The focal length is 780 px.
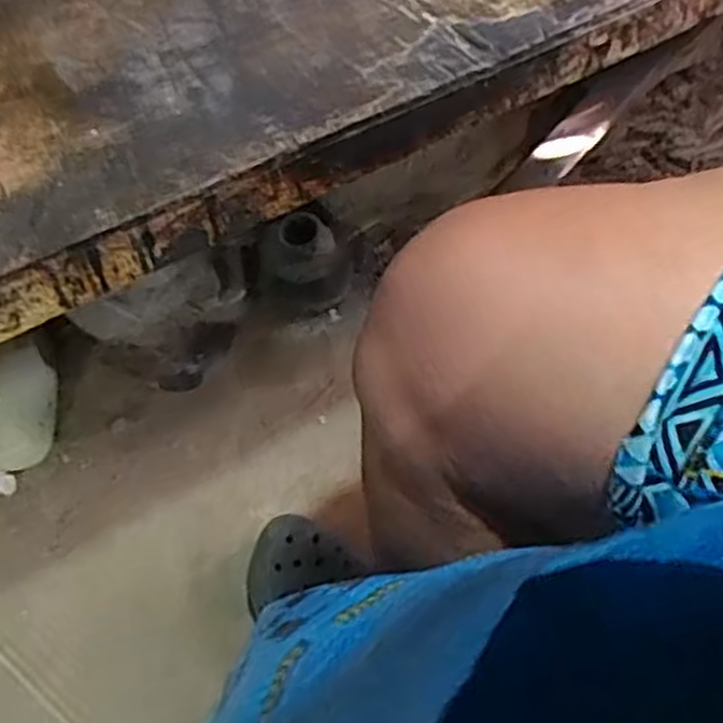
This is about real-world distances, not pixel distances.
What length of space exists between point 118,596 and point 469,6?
638 mm

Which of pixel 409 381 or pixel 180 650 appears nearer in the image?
pixel 409 381

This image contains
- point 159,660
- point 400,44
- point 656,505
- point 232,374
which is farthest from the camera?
point 232,374

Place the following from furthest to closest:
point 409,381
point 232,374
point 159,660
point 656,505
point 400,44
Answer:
point 232,374 → point 159,660 → point 400,44 → point 409,381 → point 656,505

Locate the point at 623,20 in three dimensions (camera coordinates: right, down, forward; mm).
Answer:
(156, -204, 453)

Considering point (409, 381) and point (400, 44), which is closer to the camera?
point (409, 381)

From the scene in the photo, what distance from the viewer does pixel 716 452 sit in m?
0.305

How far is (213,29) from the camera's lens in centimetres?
43.6

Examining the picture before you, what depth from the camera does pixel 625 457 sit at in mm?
319

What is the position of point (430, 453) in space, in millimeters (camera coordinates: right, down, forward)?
(32, 42, 380)

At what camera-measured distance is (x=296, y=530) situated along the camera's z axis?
0.772m

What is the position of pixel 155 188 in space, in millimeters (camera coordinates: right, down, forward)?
(-102, -86, 370)

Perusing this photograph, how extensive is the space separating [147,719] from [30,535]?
0.223 metres

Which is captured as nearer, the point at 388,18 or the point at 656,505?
the point at 656,505

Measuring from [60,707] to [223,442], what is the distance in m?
0.291

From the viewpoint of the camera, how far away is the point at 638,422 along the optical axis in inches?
12.30

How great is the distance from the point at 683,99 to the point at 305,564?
29.17 inches

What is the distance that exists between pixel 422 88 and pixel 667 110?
71.2 centimetres

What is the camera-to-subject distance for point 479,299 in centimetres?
33.7

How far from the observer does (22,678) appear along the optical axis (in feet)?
2.494

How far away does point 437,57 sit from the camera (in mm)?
422

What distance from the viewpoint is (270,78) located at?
41.3 cm
